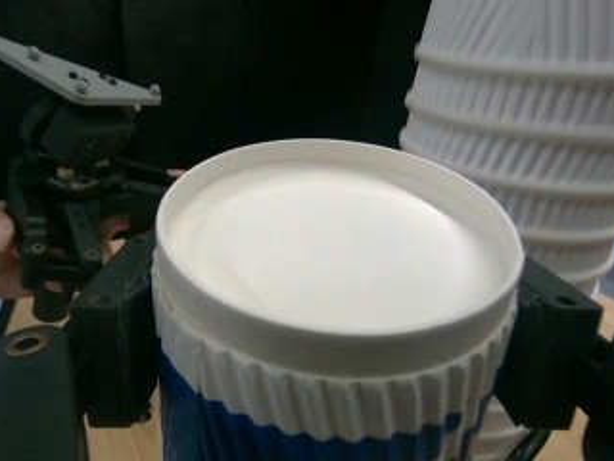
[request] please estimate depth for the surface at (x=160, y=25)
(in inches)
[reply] 42.9in
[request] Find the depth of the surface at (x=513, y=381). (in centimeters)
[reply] 8.3cm
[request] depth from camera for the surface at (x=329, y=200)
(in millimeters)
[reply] 85mm
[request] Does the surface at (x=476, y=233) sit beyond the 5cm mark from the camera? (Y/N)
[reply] Y
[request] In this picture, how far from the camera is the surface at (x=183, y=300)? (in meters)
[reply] 0.061m
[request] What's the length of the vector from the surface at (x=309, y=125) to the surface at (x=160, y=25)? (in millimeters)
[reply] 580mm
